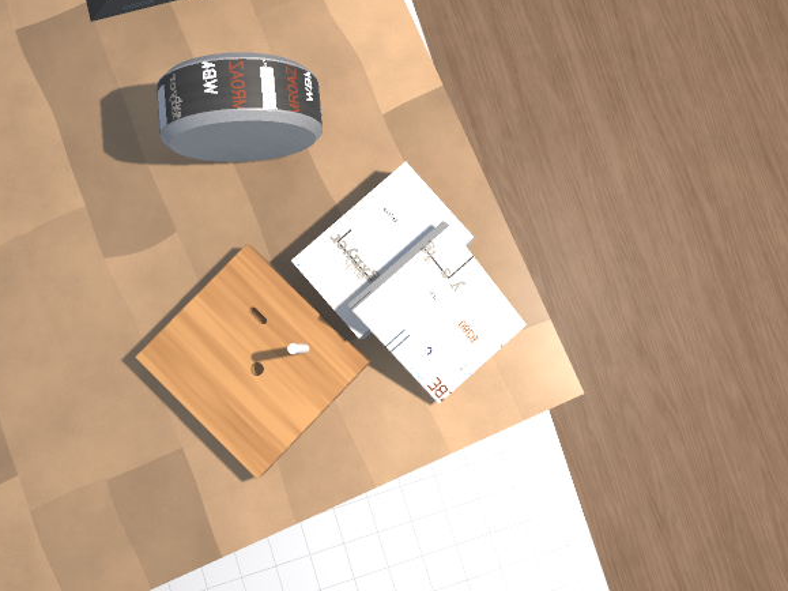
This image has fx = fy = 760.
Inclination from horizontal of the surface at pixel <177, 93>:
33°
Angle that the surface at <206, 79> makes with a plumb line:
81°
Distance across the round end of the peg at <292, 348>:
0.2 inches
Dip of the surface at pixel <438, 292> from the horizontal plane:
32°
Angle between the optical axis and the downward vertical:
5°
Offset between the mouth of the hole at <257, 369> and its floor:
0.4 inches
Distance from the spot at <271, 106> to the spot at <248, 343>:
5.2 inches
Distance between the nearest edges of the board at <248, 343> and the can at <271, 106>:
2.0 inches
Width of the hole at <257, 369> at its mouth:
0.3 inches
